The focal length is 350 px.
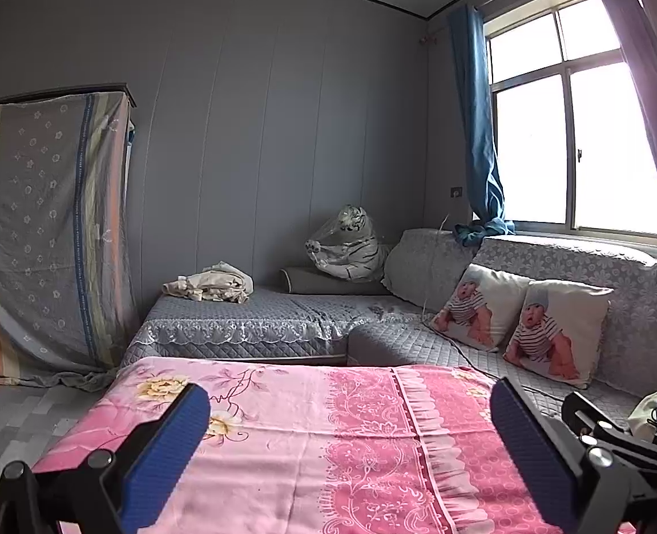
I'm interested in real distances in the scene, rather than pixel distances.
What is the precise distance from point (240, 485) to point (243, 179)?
7.370 ft

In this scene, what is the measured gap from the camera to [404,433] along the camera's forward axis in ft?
1.525

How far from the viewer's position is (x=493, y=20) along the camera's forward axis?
75.98 inches

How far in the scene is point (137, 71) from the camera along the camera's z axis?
197.6 centimetres

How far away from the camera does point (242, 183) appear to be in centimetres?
235.7

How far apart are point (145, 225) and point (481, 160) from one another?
7.317ft

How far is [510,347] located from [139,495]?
1382mm

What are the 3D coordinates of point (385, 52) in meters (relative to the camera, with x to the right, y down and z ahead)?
(0.460, -1.863, 2.596)

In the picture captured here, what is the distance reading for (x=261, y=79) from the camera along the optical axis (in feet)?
7.556

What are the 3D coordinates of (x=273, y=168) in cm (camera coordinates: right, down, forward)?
(-39.4, -70.6, 242.0)

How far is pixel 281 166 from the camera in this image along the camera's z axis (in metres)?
2.435

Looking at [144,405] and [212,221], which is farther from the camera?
[212,221]

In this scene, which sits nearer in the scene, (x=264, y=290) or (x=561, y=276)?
(x=561, y=276)

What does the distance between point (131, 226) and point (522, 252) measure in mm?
2370

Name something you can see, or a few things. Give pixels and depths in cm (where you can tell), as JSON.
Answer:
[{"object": "pink flowered cloth", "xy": [321, 475], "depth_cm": 37.3}, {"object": "cloth-draped cabinet", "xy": [24, 235]}]

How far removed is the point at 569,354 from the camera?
38.21 inches

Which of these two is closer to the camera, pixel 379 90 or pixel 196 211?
pixel 196 211

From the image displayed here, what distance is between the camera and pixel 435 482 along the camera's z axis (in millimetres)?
359
